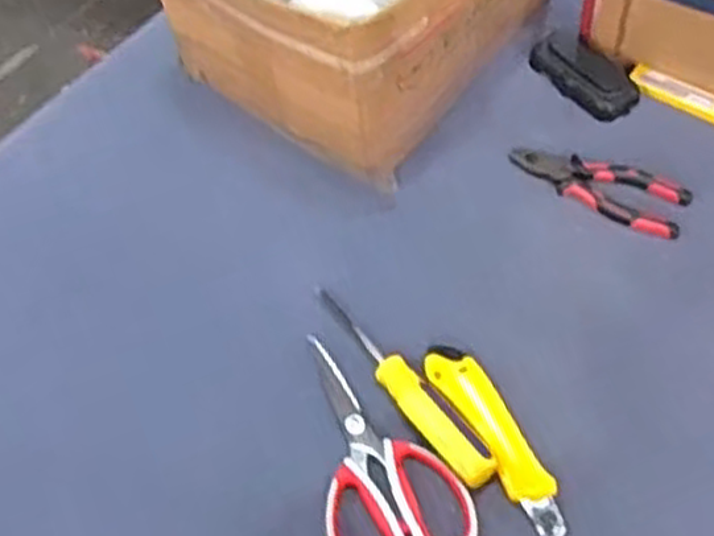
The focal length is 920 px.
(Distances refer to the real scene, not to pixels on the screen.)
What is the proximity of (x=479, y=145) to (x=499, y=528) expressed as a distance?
33.5cm

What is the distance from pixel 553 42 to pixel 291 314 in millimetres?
362

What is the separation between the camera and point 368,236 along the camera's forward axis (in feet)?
2.599

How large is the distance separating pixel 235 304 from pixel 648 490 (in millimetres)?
352

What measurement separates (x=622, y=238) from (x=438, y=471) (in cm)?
25.1

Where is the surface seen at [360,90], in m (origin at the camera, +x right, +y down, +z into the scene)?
(0.003, -0.138, 0.711)

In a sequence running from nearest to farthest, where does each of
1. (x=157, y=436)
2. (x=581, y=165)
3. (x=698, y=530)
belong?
(x=698, y=530)
(x=157, y=436)
(x=581, y=165)

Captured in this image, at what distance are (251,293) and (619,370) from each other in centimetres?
30.3

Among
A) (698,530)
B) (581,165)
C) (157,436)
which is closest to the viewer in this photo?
(698,530)

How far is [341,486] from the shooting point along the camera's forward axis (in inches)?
26.55

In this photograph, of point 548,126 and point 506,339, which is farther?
point 548,126

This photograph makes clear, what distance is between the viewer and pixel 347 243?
2.591 feet

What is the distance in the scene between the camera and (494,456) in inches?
26.68

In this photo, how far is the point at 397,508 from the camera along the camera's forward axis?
66.6 cm

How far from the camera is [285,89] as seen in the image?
76.5cm

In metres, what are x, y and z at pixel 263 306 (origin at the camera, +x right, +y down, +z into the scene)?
(-0.076, 0.031, 0.764)

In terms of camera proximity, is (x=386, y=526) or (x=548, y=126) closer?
(x=386, y=526)

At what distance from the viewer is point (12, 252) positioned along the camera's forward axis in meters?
0.813

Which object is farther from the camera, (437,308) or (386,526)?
(437,308)

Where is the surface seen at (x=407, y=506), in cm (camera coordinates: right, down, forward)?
(3.6, 16.8, 66.7)

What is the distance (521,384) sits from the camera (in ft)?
2.342

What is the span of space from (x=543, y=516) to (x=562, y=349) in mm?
133

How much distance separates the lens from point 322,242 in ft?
2.601
